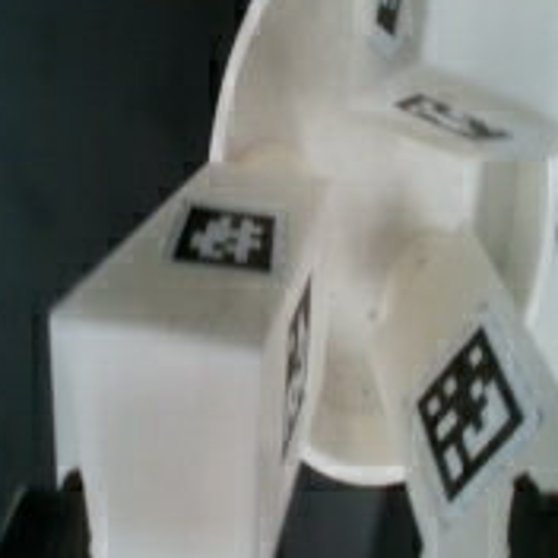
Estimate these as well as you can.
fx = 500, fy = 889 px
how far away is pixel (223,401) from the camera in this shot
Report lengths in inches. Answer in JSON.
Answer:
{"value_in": 3.3}
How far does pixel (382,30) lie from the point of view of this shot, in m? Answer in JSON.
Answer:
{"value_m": 0.108}
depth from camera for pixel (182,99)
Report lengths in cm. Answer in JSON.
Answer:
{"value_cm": 16.9}
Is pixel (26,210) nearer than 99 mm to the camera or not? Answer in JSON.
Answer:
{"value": false}
